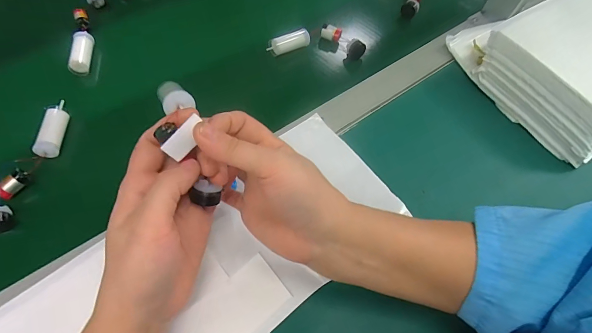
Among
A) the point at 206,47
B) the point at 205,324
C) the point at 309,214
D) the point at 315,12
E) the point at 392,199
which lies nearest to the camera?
the point at 309,214

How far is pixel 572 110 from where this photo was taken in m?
0.346

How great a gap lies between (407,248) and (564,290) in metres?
0.106

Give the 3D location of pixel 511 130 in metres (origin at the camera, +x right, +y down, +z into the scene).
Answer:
(0.257, -0.042, 0.395)

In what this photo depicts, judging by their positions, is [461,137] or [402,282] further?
[461,137]

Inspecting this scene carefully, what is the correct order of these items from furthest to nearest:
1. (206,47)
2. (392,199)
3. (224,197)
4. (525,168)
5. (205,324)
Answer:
1. (206,47)
2. (525,168)
3. (392,199)
4. (224,197)
5. (205,324)

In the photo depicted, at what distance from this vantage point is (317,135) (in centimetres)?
36.7

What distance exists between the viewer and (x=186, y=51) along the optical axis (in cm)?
53.3

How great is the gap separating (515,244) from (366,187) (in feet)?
0.475

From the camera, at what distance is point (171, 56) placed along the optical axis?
524mm

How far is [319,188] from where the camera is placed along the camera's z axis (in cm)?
21.9

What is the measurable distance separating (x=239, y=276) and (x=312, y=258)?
77 millimetres

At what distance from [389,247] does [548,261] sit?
0.108 metres

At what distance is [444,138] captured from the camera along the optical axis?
1.379ft

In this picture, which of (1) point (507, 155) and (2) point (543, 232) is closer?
(2) point (543, 232)

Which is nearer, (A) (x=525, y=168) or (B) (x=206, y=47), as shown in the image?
(A) (x=525, y=168)

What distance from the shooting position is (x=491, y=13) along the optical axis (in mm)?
471

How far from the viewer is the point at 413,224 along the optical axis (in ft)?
0.748

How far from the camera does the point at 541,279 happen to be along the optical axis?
219 millimetres

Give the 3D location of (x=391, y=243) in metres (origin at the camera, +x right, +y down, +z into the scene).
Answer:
(0.063, 0.050, 0.217)

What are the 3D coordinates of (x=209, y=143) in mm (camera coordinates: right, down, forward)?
(-52, -14, 201)

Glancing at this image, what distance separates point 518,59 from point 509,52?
1.2 centimetres

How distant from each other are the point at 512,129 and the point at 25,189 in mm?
527
